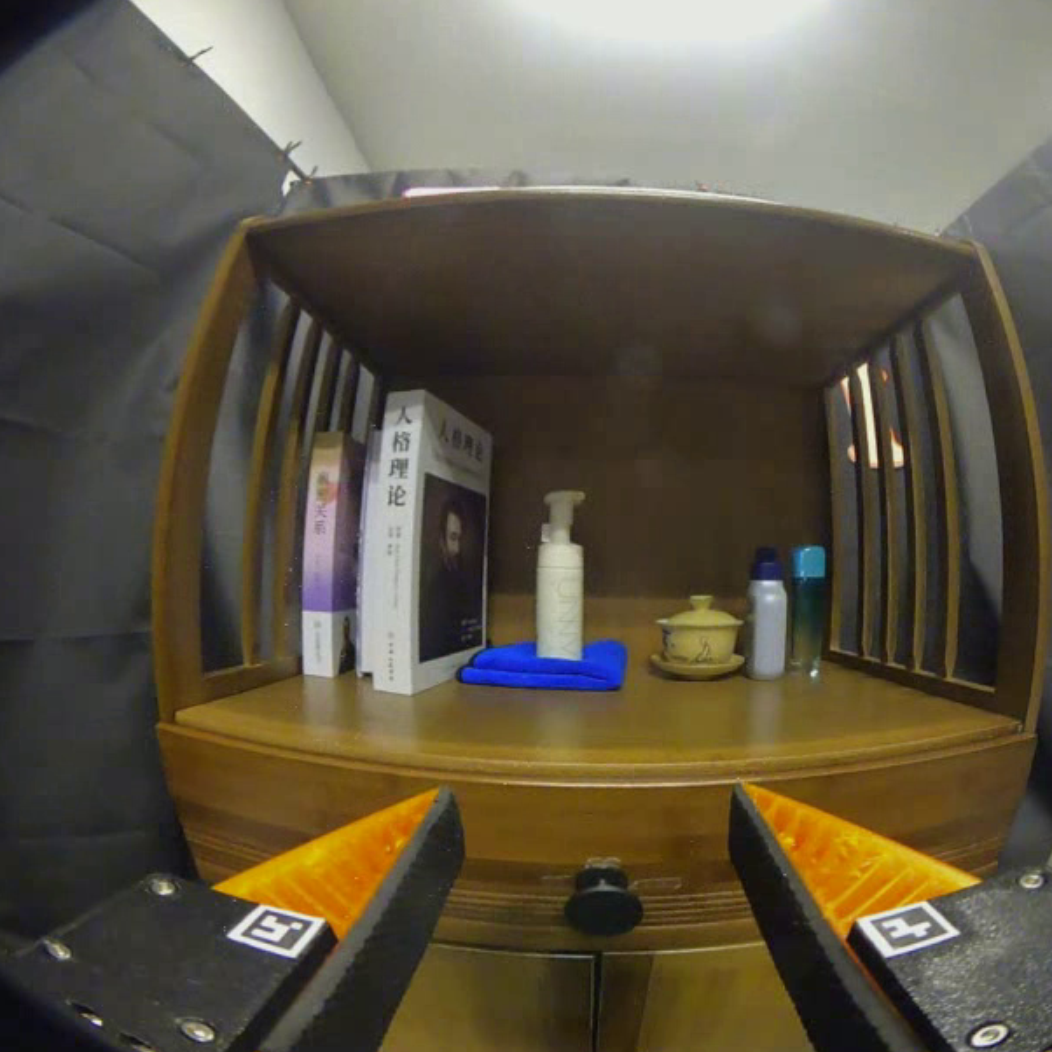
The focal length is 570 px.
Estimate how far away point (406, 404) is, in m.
0.435
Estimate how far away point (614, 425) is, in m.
0.645
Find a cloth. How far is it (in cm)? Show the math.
Location: (504, 666)
Edges: (465, 665), (624, 665)
Apparent size = 624 − 465 = 159 px
Real size ≈ 13.6 cm
Distance from the camera = focal length × real size / apparent size = 570 × 13.6 / 159 = 48.8 cm
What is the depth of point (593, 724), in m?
0.358
